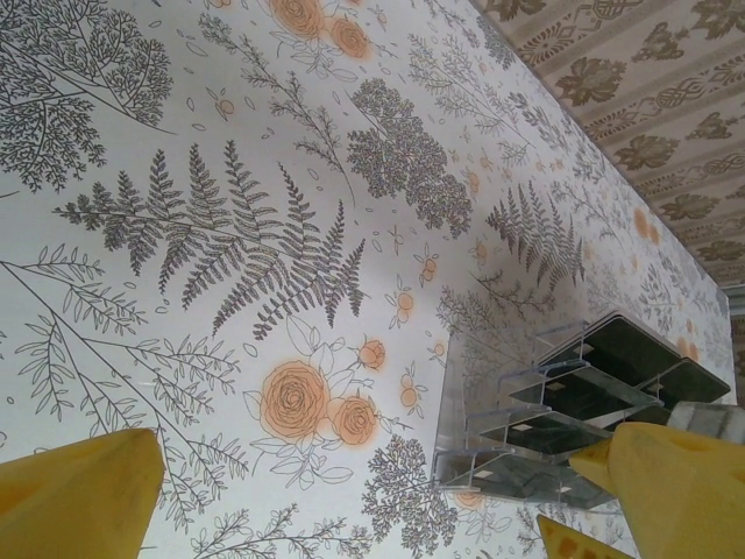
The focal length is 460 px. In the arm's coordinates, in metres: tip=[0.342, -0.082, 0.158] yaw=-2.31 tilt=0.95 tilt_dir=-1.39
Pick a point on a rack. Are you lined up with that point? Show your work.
Rack: pixel (547, 409)
Spot straight below the gripper: (177, 422)
Gap right in the picture: about 0.186 m
Gap up in the picture: about 0.001 m
Picture right, in the arm's axes = (cos(yaw), sin(yaw)) = (cos(-2.31), sin(-2.31)) = (-0.674, -0.739)
Picture up, in the arm's axes = (-sin(yaw), cos(yaw)) = (0.739, -0.674)
Move = gap right * picture right + gap up * picture up = 0.186 * (-0.674, -0.739) + 0.001 * (0.739, -0.674) = (-0.125, -0.138) m
Target = tip + move = (0.342, -0.082) + (-0.125, -0.138) = (0.217, -0.220) m
Length of the move = sqrt((-0.125)^2 + (-0.138)^2) = 0.186 m
Lined up (within 0.02 m)? 0.186 >= 0.02, so no
